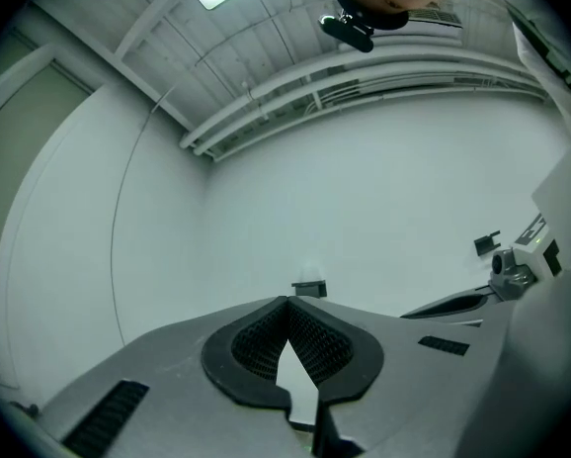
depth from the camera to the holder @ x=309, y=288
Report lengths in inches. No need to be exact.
The camera is 30 in from the holder @ x=309, y=288.
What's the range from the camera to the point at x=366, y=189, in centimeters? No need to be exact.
Somewhere near 90 cm.
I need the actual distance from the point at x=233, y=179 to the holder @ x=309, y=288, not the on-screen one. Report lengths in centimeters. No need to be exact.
They're about 127 cm apart.
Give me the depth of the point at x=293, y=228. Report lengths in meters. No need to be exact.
Depth: 1.01 m.
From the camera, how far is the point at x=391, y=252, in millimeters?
Estimated at 732 mm.
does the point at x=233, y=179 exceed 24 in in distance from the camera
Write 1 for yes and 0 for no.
1
